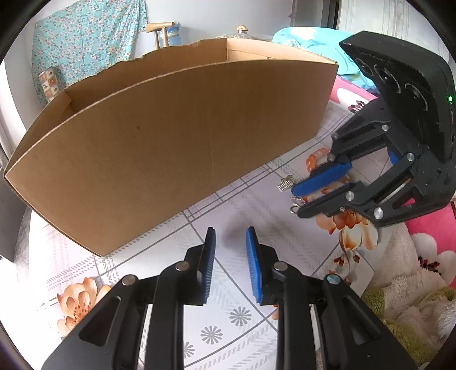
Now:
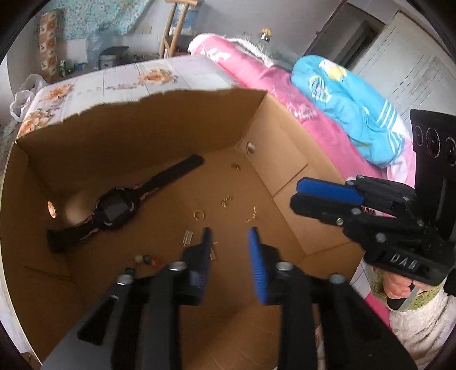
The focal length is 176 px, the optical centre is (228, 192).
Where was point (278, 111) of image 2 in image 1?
[238, 44]
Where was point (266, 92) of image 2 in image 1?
[226, 38]
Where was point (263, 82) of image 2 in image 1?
hidden
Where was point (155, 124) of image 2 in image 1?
[156, 70]
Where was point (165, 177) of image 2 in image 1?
hidden
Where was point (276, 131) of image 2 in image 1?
[243, 56]
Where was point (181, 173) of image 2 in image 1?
hidden
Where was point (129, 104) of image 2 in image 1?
[137, 59]
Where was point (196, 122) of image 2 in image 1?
[184, 66]
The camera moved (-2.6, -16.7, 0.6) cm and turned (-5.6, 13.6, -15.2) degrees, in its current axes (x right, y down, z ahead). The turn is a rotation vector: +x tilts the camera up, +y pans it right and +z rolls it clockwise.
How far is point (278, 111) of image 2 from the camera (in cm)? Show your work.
Match in image 1: (238, 44)
Lens distortion: too large to triangulate
Estimated depth ≈ 19.6 cm
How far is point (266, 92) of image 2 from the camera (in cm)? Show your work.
Match in image 1: (226, 38)
Lens distortion: too large to triangulate
Estimated depth ≈ 19.5 cm
